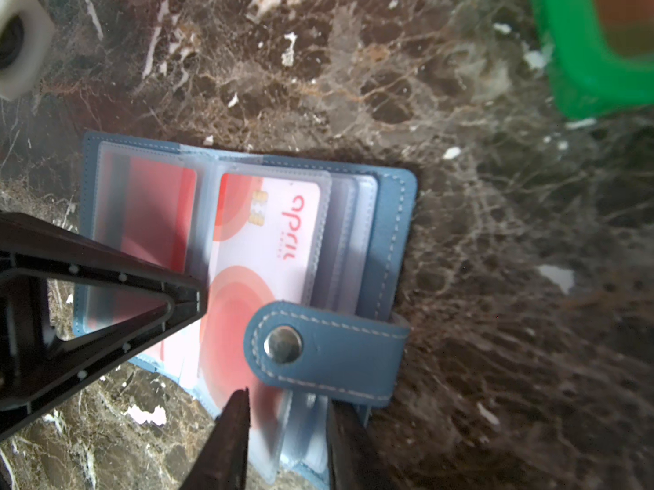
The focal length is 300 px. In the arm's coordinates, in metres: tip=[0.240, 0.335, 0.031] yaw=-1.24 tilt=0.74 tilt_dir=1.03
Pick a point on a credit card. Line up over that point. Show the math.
Credit card: pixel (254, 245)
Where the gripper would land: (287, 402)
Gap right in the image ≈ -0.019 m
Gap up in the image ≈ 0.048 m
Image right, in the arm's axes = (cos(yaw), sin(yaw)) = (cos(-1.24), sin(-1.24)) = (0.325, -0.946)
Image up, in the arm's axes = (-sin(yaw), cos(yaw)) = (0.946, 0.325)
Move = gap right * image right + gap up * image up = -0.019 * (0.325, -0.946) + 0.048 * (0.946, 0.325) = (0.039, 0.034) m
Goal = tip + move = (0.240, 0.335) + (0.039, 0.034) = (0.279, 0.369) m
Length of the move = sqrt(0.039^2 + 0.034^2) = 0.052 m
Already lined up (within 0.02 m)? 0.052 >= 0.02, so no
